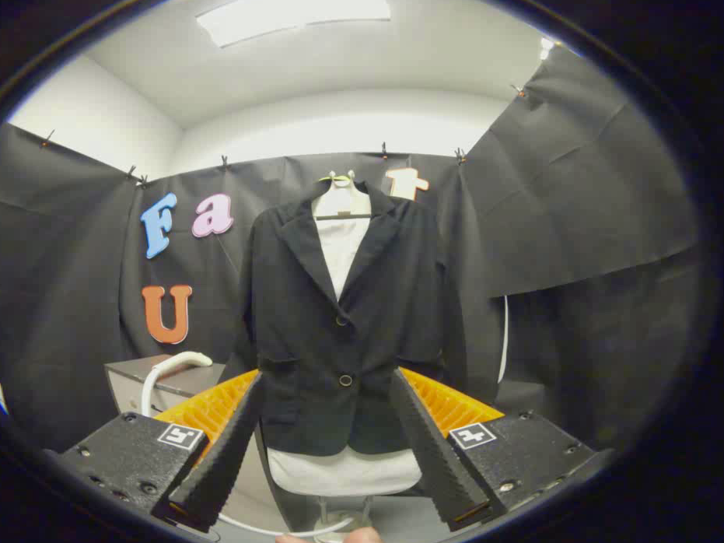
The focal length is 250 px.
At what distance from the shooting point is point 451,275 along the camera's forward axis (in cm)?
49.8

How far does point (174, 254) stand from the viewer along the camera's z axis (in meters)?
0.876

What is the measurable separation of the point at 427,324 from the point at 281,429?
1.104 feet

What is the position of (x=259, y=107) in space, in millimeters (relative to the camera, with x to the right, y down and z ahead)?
(-663, -1323, 1262)

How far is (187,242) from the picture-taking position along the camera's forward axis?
892mm

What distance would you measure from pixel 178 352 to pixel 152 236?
63.4cm

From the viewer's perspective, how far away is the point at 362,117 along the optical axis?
1.184 metres

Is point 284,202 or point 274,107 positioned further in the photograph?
point 274,107

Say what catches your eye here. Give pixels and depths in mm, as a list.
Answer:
- grey cabinet [138,383]: 359 mm

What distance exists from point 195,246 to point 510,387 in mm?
1454

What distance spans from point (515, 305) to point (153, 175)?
2.085 metres

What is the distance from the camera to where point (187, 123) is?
125.5 cm

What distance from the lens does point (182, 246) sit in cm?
88.7

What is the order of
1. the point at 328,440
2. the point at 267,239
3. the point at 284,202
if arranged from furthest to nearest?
the point at 284,202
the point at 267,239
the point at 328,440

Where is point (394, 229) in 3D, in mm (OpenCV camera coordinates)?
(65, -92, 480)

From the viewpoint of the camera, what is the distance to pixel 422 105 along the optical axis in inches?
46.91

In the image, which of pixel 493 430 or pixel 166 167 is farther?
pixel 166 167

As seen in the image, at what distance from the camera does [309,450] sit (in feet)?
1.051
